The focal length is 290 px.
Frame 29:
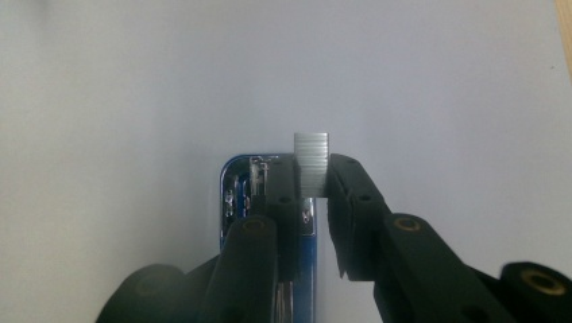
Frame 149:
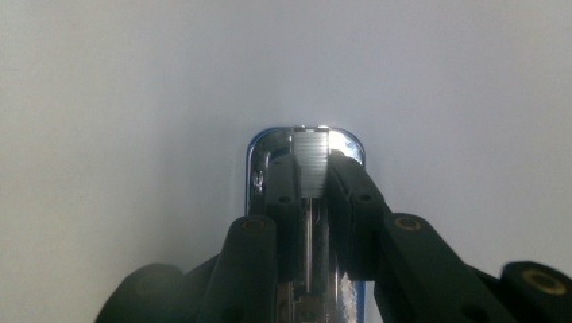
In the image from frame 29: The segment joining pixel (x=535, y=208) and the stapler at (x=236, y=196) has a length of 183mm.
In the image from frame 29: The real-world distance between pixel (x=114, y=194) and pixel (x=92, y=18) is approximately 124mm.
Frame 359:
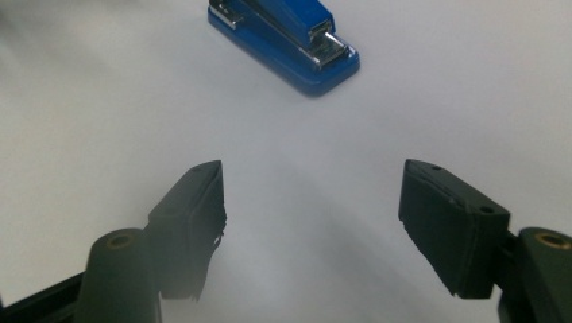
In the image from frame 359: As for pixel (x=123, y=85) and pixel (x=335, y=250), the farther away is pixel (x=123, y=85).
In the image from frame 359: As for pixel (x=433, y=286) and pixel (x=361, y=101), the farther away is pixel (x=361, y=101).
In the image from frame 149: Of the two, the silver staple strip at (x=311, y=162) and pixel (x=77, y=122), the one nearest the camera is the silver staple strip at (x=311, y=162).
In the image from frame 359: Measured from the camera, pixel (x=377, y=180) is 159mm away.
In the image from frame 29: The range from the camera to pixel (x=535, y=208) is 180mm.
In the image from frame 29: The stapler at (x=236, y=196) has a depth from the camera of 165mm.
